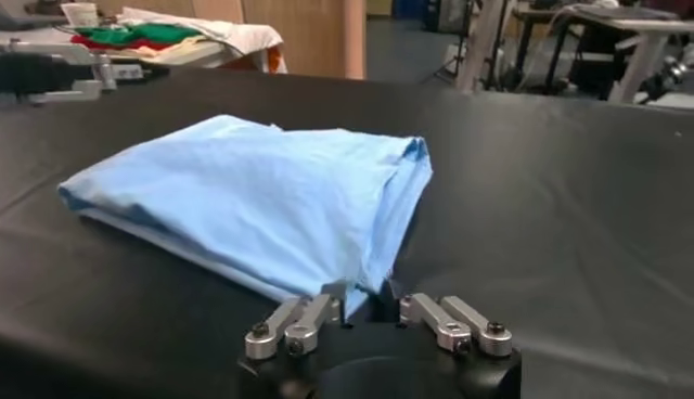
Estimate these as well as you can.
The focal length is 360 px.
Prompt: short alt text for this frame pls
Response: Robot gripper at a folded blue cloth on a black-covered table

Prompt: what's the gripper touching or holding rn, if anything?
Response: edge of the blue cloth

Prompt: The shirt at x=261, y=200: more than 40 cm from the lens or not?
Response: Nope

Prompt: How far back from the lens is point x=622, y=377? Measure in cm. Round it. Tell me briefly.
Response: I'd say 19 cm.

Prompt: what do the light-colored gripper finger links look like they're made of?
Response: silver metal

